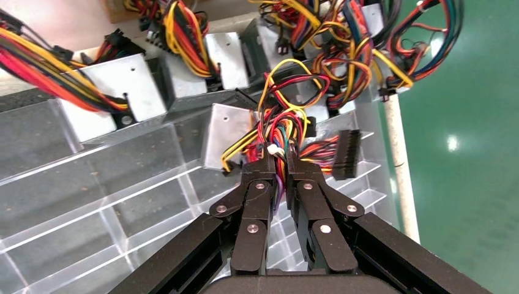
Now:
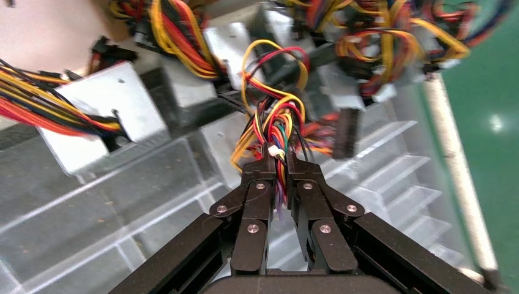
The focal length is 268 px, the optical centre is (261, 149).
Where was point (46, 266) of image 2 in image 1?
[27, 225]
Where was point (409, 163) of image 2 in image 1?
[364, 169]
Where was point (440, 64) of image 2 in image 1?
[395, 89]
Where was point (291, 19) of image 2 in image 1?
[277, 36]
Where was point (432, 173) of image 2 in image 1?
[382, 179]
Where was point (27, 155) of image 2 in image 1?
[20, 120]
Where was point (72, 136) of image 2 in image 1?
[90, 112]
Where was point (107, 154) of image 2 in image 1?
[114, 130]
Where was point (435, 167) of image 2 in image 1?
[385, 174]
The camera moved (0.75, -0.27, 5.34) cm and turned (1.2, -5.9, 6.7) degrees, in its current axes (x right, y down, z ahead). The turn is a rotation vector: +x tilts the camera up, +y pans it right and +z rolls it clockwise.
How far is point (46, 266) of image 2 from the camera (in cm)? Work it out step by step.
Match in image 1: (27, 225)
Lens distortion: small
Corrected for the turn = (27, 225) rotated by (-1.2, 5.9, -6.7) degrees = (80, 248)
Parallax in x = 80 - 46 = 34 px
Pixels from centre = 80 - 261 = -181 px
Depth = (focal length × move right - pixels from centre × move ahead) / parallax = (268 × 0.75 - (-181) × 5.34) / 34 = (201 - (-966.54)) / 34 = 1167.54 / 34 = 34.3 cm
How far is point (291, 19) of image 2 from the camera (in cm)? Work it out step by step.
Match in image 1: (277, 36)
Lens distortion: small
Corrected for the turn = (277, 36) rotated by (-1.2, 5.9, -6.7) degrees = (292, 39)
Parallax in y = 39 - 19 = 20 px
Pixels from centre = 39 - 149 = -110 px
Depth = (focal length × move down - pixels from centre × move ahead) / parallax = (268 × (-0.27) - (-110) × 5.34) / 20 = (-72.36 - (-587.4)) / 20 = 515.04 / 20 = 25.8 cm
